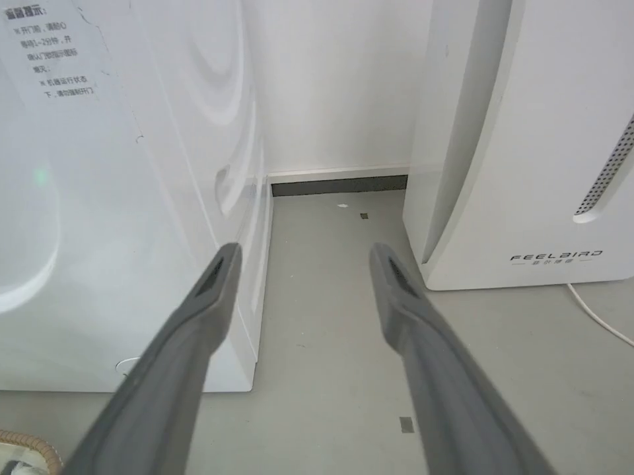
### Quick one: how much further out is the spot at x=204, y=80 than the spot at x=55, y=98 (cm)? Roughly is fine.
It's 15cm deeper.

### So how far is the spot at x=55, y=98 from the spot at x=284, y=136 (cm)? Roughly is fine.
Roughly 61cm.

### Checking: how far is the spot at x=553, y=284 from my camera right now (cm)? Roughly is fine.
59cm from the camera.

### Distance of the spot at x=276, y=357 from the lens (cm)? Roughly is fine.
53cm or so.

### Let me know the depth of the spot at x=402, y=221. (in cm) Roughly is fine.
Roughly 76cm from the viewpoint.

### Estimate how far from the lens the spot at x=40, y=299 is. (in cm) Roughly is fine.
I'd say 30cm.

